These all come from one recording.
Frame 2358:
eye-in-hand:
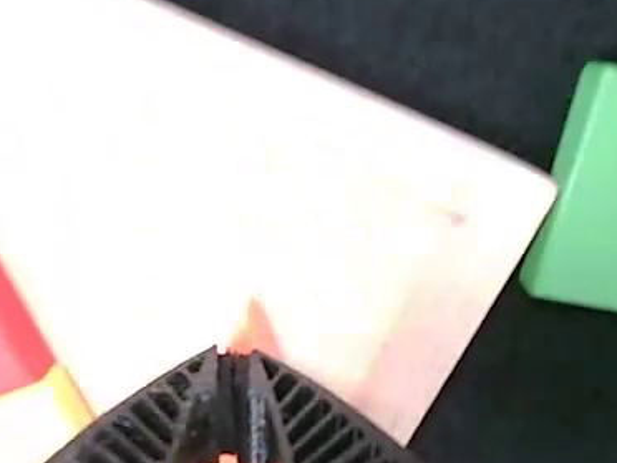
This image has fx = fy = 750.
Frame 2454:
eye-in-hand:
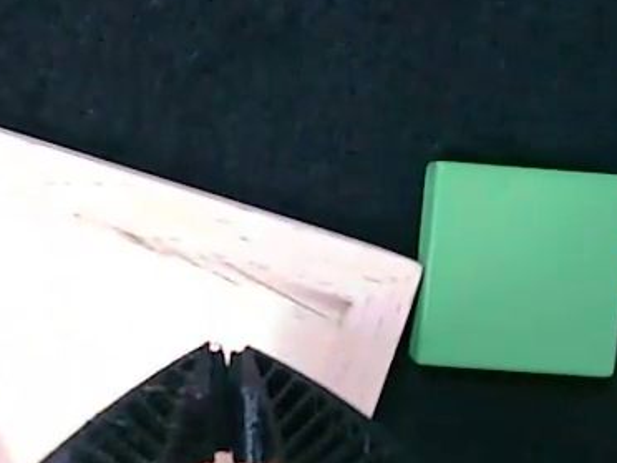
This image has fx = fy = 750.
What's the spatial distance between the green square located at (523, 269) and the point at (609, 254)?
About 0.015 m.
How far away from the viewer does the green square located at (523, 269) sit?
Somewhere near 0.132 m.
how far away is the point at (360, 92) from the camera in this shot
I'd estimate 0.137 m.
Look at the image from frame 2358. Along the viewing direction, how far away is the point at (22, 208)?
0.120 m or so.
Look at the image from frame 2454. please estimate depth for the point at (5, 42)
Approximately 0.132 m.
